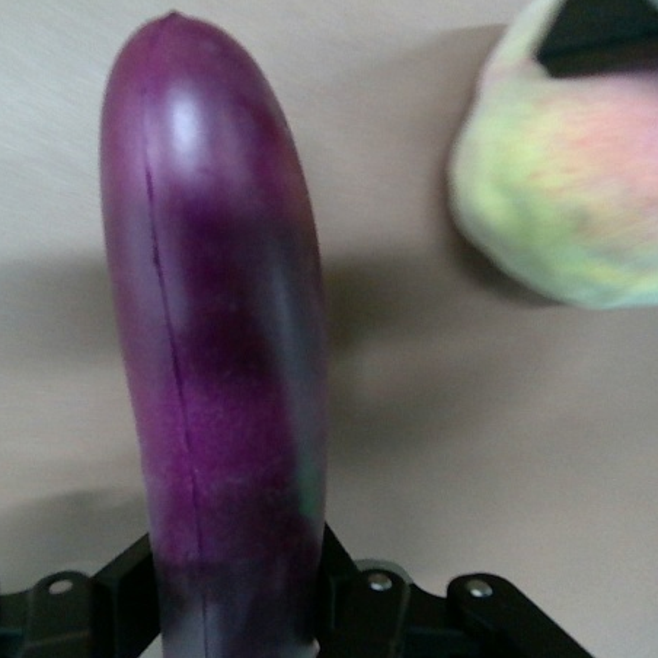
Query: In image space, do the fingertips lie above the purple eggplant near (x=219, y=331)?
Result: No.
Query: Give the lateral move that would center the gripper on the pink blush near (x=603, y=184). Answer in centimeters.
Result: I'd say 7.9cm to the right.
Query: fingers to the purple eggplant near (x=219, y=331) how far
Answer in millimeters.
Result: Around 98mm, I'd say.
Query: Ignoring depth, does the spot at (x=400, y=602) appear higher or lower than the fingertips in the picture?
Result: The spot at (x=400, y=602) is lower in the picture.
